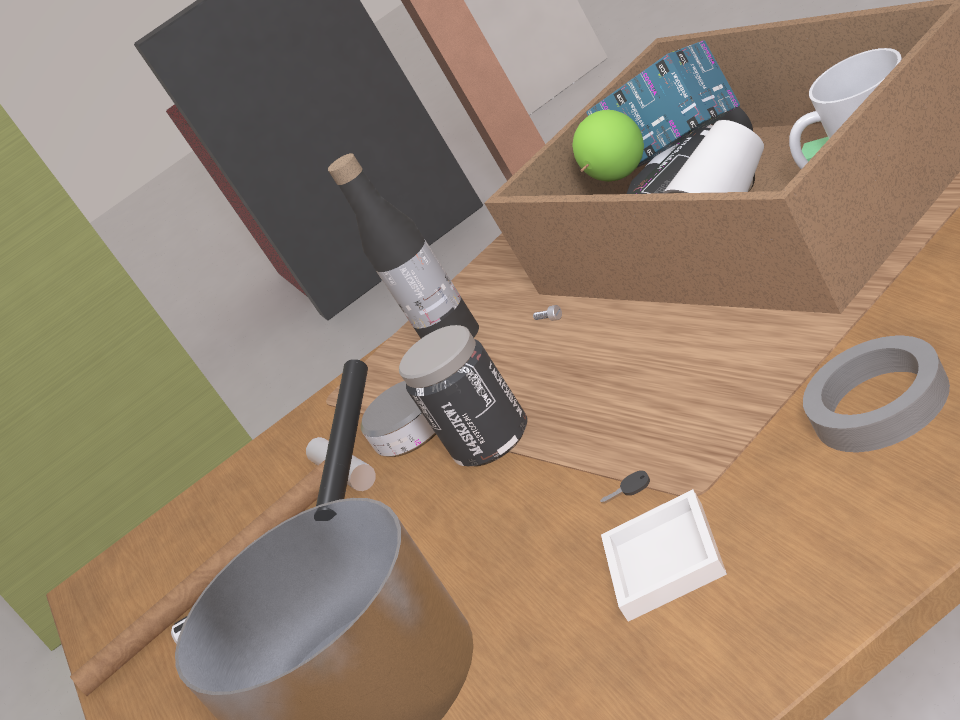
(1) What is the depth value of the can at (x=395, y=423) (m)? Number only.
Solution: 1.43
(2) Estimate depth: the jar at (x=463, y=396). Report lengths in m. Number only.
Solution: 1.31
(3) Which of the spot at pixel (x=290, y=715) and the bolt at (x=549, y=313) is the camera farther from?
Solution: bolt at (x=549, y=313)
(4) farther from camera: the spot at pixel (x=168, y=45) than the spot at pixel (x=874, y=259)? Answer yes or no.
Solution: Yes.
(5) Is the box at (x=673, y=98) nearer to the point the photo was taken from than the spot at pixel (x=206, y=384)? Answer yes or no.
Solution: Yes.
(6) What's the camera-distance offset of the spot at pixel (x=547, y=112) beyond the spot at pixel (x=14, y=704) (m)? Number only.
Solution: 1.13
